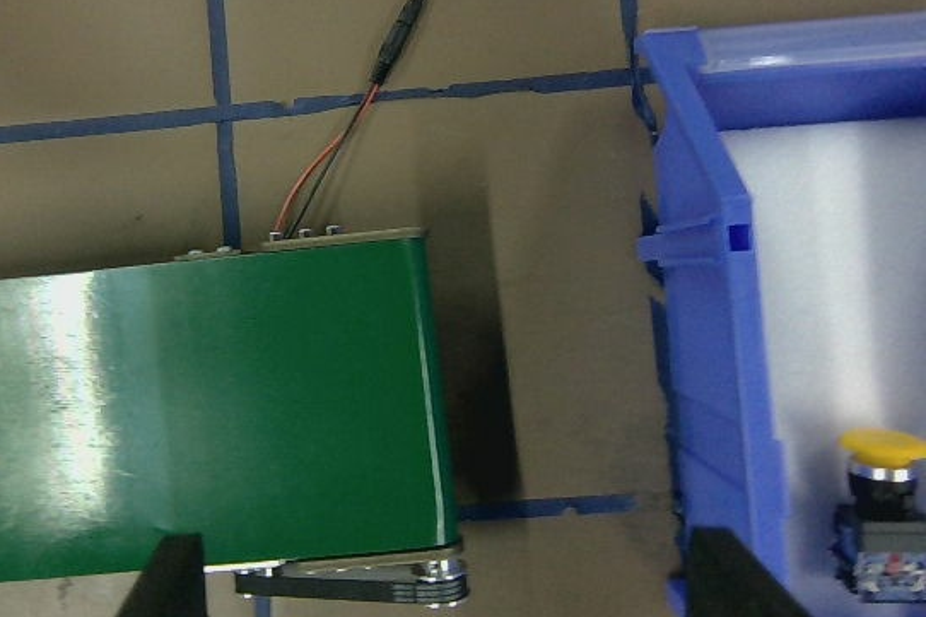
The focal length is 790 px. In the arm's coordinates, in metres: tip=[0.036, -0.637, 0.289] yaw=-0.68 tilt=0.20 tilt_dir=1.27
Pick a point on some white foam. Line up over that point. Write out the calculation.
White foam: pixel (836, 190)
Going straight down, the gripper lands at: (444, 415)
Offset right in the picture ≈ 0.204 m
Offset up in the picture ≈ 0.109 m
Picture right, in the arm's axes = (cos(yaw), sin(yaw)) = (cos(-0.68), sin(-0.68)) = (0.778, -0.629)
Picture up, in the arm's axes = (-sin(yaw), cos(yaw)) = (0.629, 0.778)
Move = offset right × picture right + offset up × picture up = 0.204 × (0.778, -0.629) + 0.109 × (0.629, 0.778) = (0.227, -0.044) m
New position = tip + move = (0.036, -0.637) + (0.227, -0.044) = (0.263, -0.681) m
Distance to move = √(0.227² + (-0.044)²) = 0.231 m
Lined up already (within 0.02 m)? 0.231 ≥ 0.02, so no
